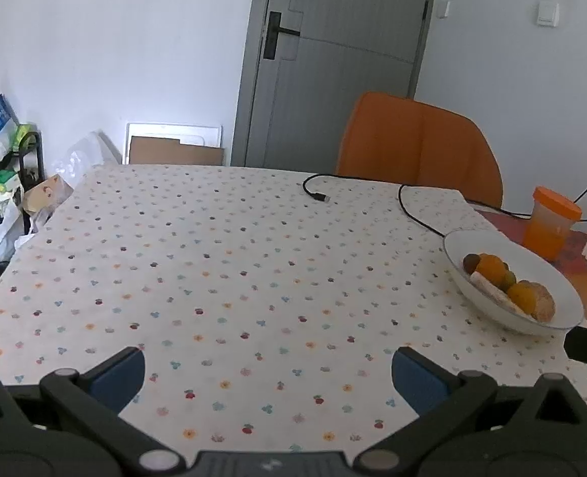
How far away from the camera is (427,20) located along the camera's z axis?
1611 millimetres

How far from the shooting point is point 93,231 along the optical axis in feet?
1.251

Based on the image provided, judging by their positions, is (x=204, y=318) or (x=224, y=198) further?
(x=224, y=198)

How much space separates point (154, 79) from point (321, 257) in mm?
1526

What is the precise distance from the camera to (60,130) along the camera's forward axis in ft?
5.084

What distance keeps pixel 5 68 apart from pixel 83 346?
6.214 feet

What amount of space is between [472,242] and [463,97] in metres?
1.253

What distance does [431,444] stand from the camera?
62mm

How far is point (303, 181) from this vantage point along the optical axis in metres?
0.622

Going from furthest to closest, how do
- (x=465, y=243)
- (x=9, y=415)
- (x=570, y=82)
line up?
(x=570, y=82)
(x=465, y=243)
(x=9, y=415)

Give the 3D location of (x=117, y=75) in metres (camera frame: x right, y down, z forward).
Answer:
(-0.807, -0.775, 1.504)

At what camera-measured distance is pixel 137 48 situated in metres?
1.467

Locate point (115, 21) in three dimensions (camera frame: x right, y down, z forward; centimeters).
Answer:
(-79.3, -101.1, 137.5)

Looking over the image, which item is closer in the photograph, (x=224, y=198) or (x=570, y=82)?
(x=224, y=198)

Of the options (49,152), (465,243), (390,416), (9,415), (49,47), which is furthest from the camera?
(49,152)

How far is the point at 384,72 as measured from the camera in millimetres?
1740

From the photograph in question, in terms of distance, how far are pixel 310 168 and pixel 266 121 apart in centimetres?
33.3

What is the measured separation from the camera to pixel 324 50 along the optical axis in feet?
5.358

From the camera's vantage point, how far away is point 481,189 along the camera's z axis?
88.5 cm

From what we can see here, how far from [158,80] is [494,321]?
1684 mm

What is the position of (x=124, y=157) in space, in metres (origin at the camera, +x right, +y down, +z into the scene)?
(-0.807, -0.401, 1.661)

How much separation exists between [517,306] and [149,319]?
0.375 metres

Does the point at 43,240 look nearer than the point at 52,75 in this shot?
Yes
